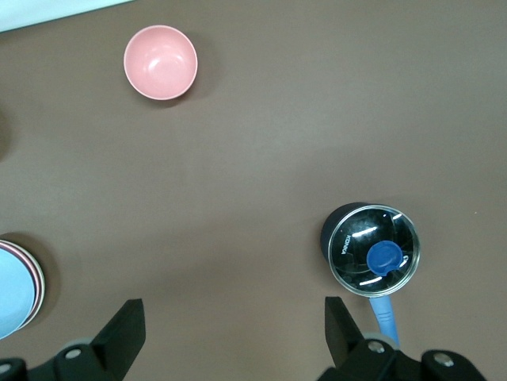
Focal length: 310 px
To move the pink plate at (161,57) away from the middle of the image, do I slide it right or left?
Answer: Left.
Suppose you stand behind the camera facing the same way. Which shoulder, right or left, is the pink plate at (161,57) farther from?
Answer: Right.
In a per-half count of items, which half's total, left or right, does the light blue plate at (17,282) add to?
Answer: Left.
